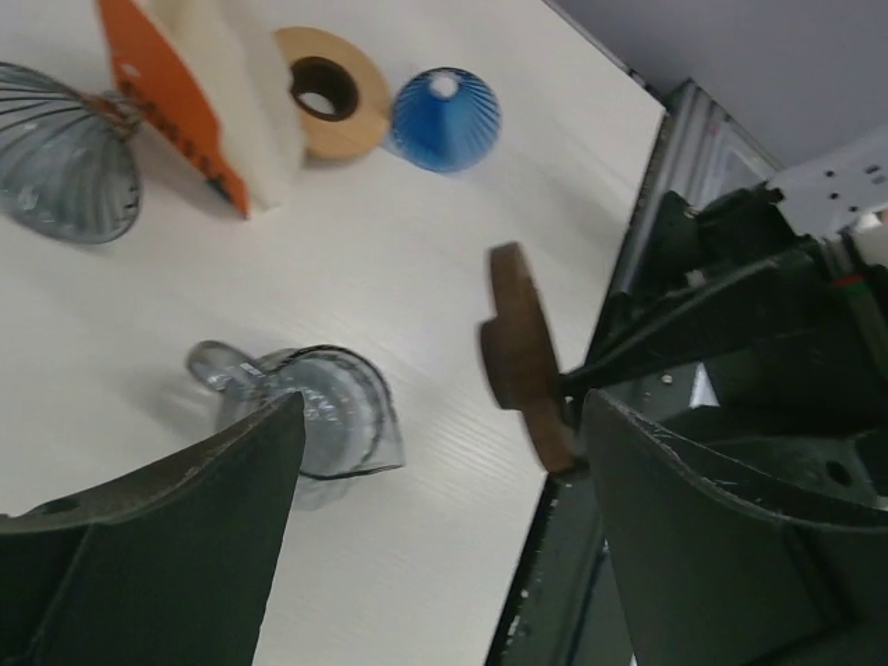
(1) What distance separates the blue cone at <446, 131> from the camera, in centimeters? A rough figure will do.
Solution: ~50 cm
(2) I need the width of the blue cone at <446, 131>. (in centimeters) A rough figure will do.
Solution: ~9 cm
